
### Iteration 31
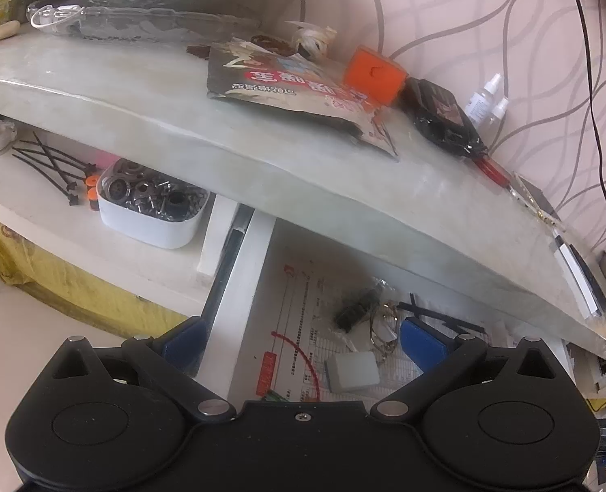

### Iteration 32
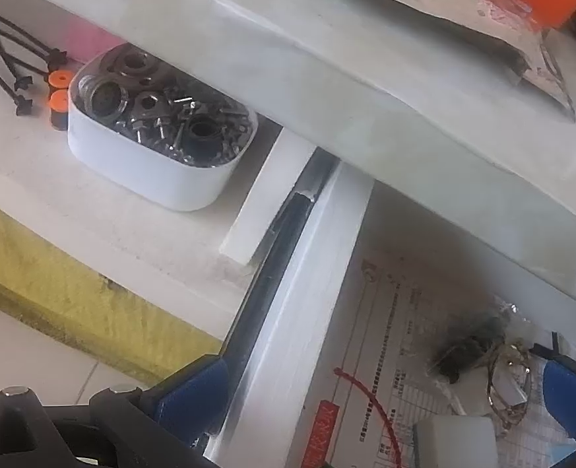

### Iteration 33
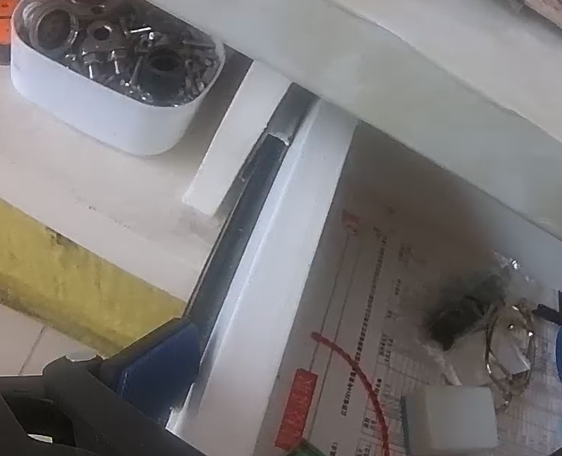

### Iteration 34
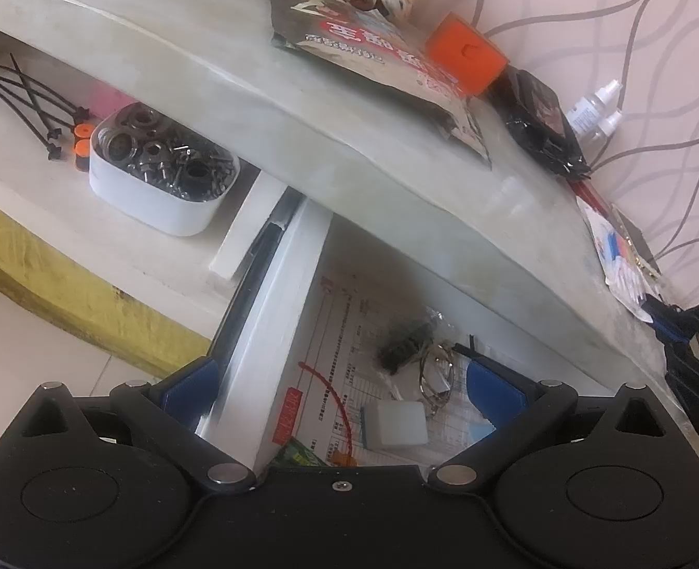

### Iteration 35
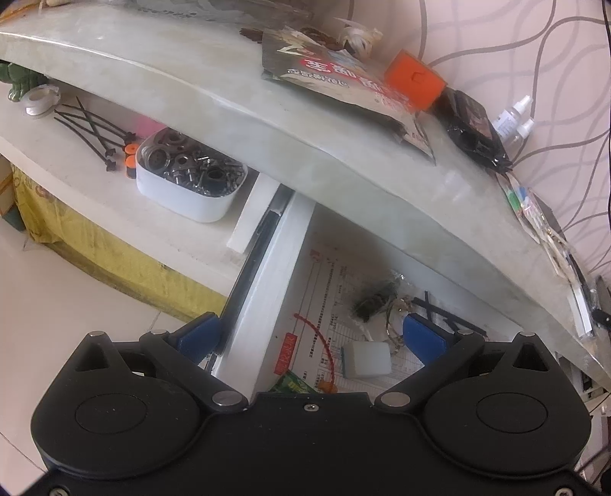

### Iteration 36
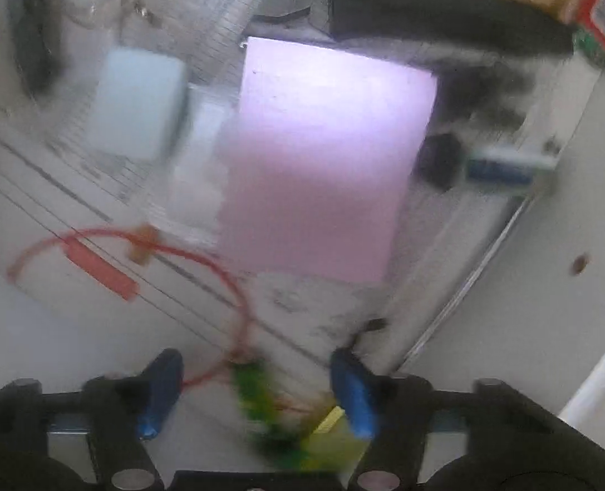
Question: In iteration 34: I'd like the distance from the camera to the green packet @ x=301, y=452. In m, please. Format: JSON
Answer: {"result_m": 0.202}

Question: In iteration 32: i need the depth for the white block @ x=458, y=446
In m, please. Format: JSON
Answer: {"result_m": 0.226}

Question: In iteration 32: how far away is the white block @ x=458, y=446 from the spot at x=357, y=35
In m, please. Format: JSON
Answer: {"result_m": 0.200}

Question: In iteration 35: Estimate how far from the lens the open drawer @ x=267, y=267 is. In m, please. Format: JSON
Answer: {"result_m": 0.161}

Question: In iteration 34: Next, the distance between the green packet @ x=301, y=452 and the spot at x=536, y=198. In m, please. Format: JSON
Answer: {"result_m": 0.232}

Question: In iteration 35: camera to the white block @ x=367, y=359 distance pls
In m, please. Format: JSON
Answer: {"result_m": 0.232}

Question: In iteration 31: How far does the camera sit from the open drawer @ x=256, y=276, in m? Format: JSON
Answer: {"result_m": 0.174}

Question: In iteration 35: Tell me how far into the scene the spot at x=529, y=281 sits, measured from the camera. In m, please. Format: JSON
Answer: {"result_m": 0.196}

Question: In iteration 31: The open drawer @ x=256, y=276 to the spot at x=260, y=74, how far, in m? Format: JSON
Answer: {"result_m": 0.155}

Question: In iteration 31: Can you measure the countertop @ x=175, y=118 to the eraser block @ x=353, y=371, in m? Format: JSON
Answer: {"result_m": 0.220}

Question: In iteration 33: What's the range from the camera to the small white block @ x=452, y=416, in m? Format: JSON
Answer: {"result_m": 0.238}

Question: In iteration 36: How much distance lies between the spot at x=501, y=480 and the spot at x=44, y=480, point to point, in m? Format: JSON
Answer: {"result_m": 0.079}

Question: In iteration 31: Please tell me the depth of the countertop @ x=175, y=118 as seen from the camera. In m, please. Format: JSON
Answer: {"result_m": 0.145}

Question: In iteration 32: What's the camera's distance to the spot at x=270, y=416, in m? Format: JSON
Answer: {"result_m": 0.138}

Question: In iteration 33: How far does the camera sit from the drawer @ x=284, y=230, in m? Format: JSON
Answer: {"result_m": 0.173}

